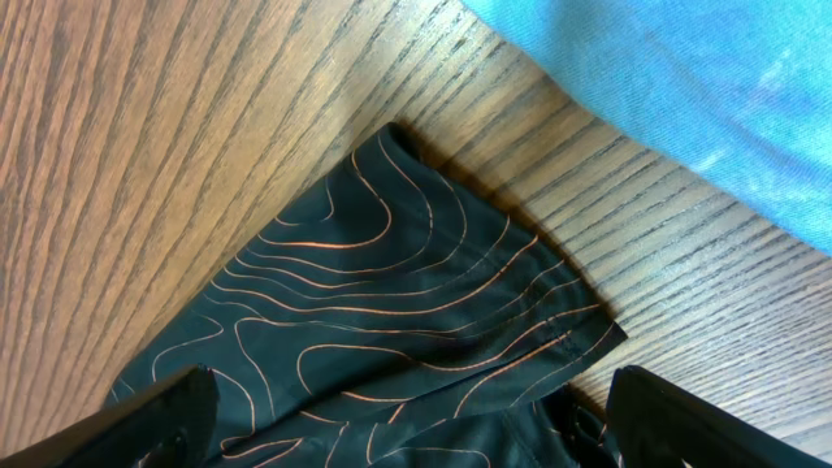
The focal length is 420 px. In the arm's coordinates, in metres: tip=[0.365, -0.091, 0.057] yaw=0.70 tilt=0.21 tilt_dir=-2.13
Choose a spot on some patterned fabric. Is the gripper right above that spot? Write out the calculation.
Patterned fabric: at (394, 319)
Where the gripper would land: (445, 259)
Gap right in the picture ≈ -0.019 m
Gap up in the picture ≈ -0.034 m
Picture right, in the arm's axes = (cos(yaw), sin(yaw)) = (cos(0.70), sin(0.70)) = (0.765, 0.644)
Picture up, in the arm's axes = (-sin(yaw), cos(yaw)) = (-0.644, 0.765)
Move = gap right × picture right + gap up × picture up = -0.019 × (0.765, 0.644) + (-0.034) × (-0.644, 0.765) = (0.007, -0.038) m
Goal = tip + move = (0.365, -0.091) + (0.007, -0.038) = (0.372, -0.129) m
Length of the move = √(0.007² + (-0.038)²) = 0.039 m
Lined up (within 0.02 m)? 0.039 ≥ 0.02, so no
